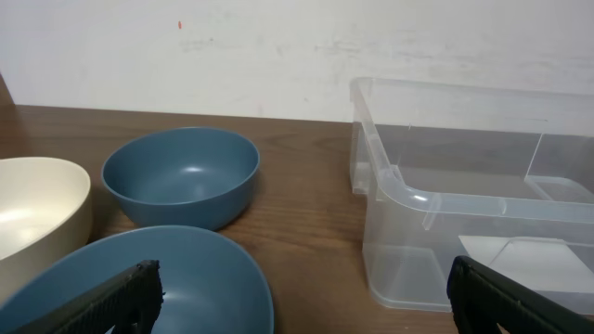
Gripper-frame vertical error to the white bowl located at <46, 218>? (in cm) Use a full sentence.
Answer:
The up/down offset of the white bowl located at <46, 218> from the tool axis, in the gripper frame, is 12.6 cm down.
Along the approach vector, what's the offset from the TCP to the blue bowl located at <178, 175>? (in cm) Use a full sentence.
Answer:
Moving straight along its axis, the tool tip reaches the level of the blue bowl located at <178, 175> after 28.4 cm.
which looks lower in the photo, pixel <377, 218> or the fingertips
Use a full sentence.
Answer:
The fingertips are lower in the photo.
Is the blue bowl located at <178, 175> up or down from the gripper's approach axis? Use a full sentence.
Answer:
To aim directly at the blue bowl located at <178, 175>, the end effector must shift, in its own frame, down.
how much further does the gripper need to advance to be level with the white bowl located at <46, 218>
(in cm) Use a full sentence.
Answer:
The gripper's remaining advance to be level with the white bowl located at <46, 218> is 20.3 cm.
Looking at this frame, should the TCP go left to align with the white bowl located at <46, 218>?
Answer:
Yes
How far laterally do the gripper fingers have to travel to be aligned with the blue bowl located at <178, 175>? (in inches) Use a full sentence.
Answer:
The off-center distance of the blue bowl located at <178, 175> from the gripper centerline is 6.3 in to the left.
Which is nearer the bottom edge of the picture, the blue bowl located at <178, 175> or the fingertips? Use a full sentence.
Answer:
The fingertips are nearer the bottom of the picture than the blue bowl located at <178, 175>.
